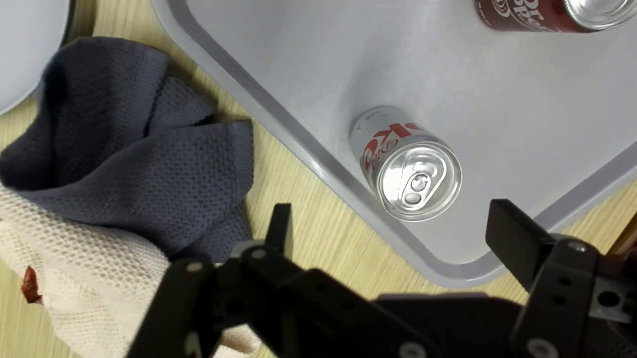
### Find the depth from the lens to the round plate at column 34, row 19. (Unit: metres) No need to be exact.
~0.26 metres

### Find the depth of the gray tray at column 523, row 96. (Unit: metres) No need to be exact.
~0.32 metres

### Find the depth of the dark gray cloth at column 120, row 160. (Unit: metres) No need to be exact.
~0.26 metres

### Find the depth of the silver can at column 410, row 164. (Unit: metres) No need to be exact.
~0.22 metres

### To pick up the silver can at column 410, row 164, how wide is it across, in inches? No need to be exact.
~2 inches

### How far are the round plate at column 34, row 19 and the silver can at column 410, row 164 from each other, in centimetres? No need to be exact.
~29 centimetres

